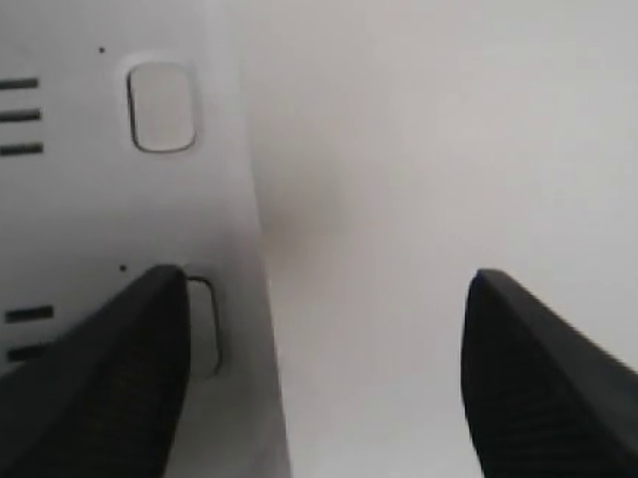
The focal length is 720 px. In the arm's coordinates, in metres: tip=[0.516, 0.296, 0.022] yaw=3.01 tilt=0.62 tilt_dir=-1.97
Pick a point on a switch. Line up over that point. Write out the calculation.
Switch: pixel (203, 326)
Where the gripper would land: (288, 353)
Error right in the picture ≈ -0.021 m
Error up in the picture ≈ 0.004 m
Picture right, in the arm's axes = (cos(yaw), sin(yaw)) = (cos(3.01), sin(3.01)) = (-0.991, 0.131)
Picture up, in the arm's axes = (-sin(yaw), cos(yaw)) = (-0.131, -0.991)
Move = error right × picture right + error up × picture up = -0.021 × (-0.991, 0.131) + 0.004 × (-0.131, -0.991) = (0.020, -0.007) m
Target = tip + move = (0.516, 0.296) + (0.020, -0.007) = (0.536, 0.289) m
Distance to move = √(0.020² + (-0.007)²) = 0.021 m
Lined up before moving (within 0.02 m)? 0.021 ≥ 0.02, so no
